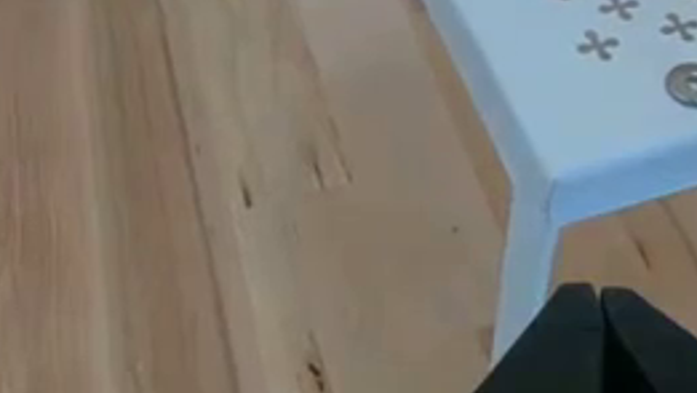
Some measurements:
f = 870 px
Out of the surface at [639, 44] and the surface at [655, 271], the one further from the camera is the surface at [655, 271].
In this image, the depth of the surface at [190, 268] is roughly 12.0 inches.
The range offset of the surface at [132, 116] beyond the surface at [498, 78] is 8.3 inches.
The straight-line distance between the surface at [639, 44] and the surface at [340, 351] is 6.6 inches.
The distance from the camera to the surface at [121, 241] is 12.3 inches.
The segment joining the surface at [498, 78] and the surface at [121, 241] has a length of 8.1 inches.
In this image, the depth of the surface at [340, 351] is roughly 11.1 inches.
